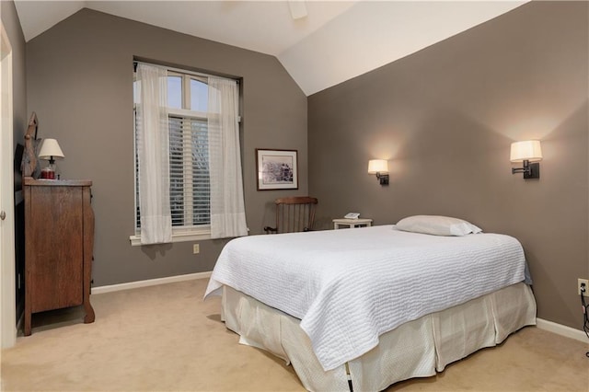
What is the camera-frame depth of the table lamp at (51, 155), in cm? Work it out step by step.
Opposite edges: (51, 138), (51, 179)
Actual size across the view ≈ 35.7 cm
Apparent size = 179 − 138 = 41 px
Focal length ≈ 350 px
Distance from the camera = focal length × actual size ÷ apparent size = 350 × 35.7 ÷ 41 = 304.8 cm
